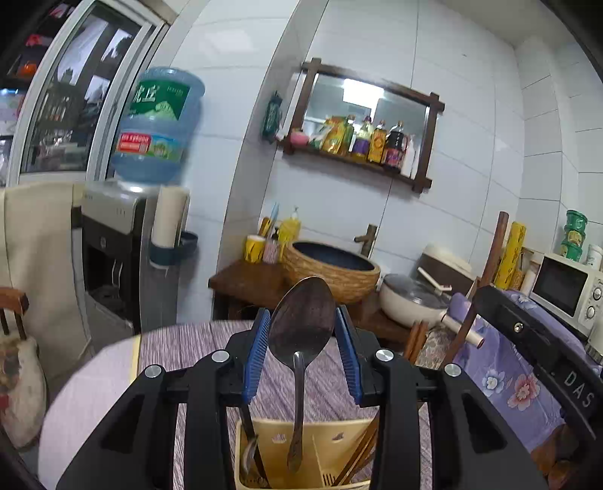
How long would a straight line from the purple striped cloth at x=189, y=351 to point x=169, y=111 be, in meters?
0.650 meters

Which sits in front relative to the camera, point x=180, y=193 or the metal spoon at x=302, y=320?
the metal spoon at x=302, y=320

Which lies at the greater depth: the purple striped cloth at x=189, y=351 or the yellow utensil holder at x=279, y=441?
the purple striped cloth

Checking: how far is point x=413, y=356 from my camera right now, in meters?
0.184 meters

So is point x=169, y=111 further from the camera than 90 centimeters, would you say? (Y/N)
N

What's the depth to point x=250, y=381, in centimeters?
7.0 centimeters

